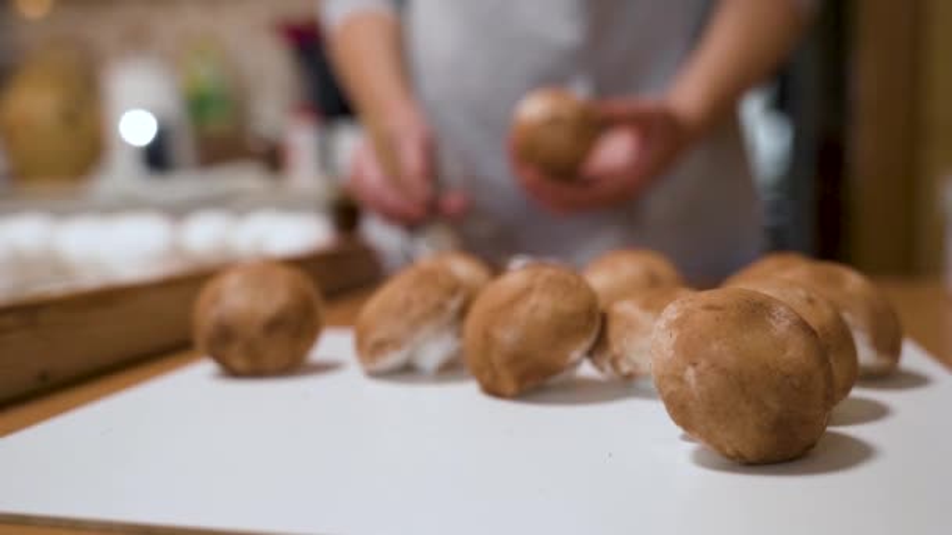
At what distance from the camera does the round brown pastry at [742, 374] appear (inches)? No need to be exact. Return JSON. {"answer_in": 18}
